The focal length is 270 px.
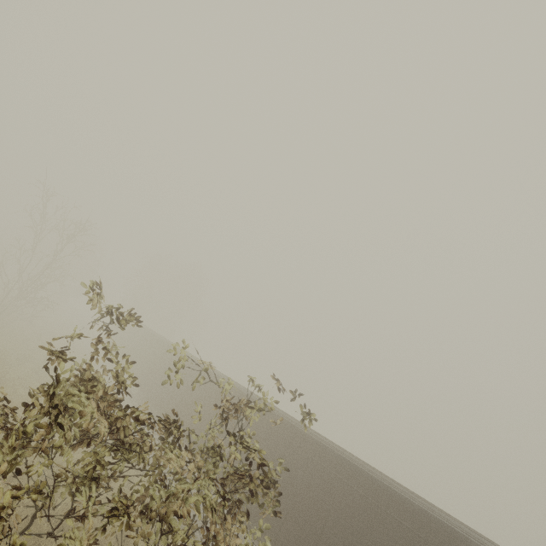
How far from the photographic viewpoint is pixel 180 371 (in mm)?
18500

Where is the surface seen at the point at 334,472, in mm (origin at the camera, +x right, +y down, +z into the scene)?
(2122, 6835, 9367)

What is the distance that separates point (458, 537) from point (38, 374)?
67.6 ft

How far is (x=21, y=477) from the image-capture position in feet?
27.3

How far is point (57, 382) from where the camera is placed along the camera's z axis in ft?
9.24

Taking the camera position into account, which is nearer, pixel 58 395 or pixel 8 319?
pixel 58 395

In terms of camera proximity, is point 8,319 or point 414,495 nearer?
point 414,495

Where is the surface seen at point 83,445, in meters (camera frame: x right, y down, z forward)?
(-2.60, 2.37, 3.75)

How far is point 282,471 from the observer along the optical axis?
10383mm

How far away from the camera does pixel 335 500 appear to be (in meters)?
8.84

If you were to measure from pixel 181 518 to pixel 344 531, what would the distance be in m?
7.79

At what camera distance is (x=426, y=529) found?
727cm

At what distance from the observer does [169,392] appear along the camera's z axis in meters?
17.7

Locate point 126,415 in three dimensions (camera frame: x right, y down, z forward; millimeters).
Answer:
(-1904, 1849, 3553)

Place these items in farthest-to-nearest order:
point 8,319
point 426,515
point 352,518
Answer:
1. point 8,319
2. point 352,518
3. point 426,515

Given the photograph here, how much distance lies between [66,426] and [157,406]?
16.9 meters

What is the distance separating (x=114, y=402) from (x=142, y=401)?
759 inches

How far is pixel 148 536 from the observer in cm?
324

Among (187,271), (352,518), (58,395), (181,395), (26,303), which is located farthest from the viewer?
(187,271)
